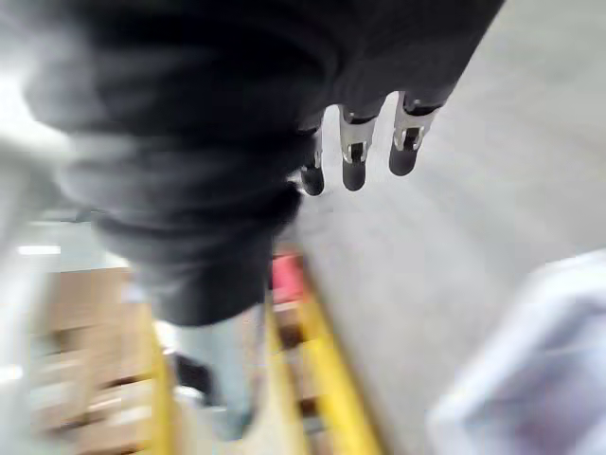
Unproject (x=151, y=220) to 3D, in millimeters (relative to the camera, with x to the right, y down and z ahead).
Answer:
(-33, -5, 71)

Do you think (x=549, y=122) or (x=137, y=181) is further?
(x=549, y=122)

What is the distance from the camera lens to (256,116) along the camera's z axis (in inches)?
2.49

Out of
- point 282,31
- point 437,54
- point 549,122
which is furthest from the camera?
point 549,122

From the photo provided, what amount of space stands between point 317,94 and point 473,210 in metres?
0.86

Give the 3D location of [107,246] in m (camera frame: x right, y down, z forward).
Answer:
(-0.046, 0.001, 0.076)

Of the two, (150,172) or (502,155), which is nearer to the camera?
(150,172)

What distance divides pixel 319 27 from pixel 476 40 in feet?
0.16

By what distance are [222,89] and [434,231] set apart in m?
0.95

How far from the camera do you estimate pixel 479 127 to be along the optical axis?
2.524 feet

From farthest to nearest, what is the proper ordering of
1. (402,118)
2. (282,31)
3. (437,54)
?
(402,118), (437,54), (282,31)

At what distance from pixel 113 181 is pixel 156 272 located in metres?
0.03

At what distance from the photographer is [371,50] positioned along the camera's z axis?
0.245 feet

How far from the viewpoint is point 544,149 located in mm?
633

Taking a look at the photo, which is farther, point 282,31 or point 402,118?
point 402,118

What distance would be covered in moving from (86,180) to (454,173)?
0.94 meters

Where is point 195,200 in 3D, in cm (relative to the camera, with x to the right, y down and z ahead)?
(-2.1, -1.0, 6.8)

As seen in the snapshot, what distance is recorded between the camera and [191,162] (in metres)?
0.06

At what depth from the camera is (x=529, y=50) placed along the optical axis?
650 mm

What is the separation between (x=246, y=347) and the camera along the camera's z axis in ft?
0.34

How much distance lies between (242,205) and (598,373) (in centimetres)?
29.0

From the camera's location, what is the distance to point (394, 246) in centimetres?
105.4

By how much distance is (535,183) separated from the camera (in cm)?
65.2
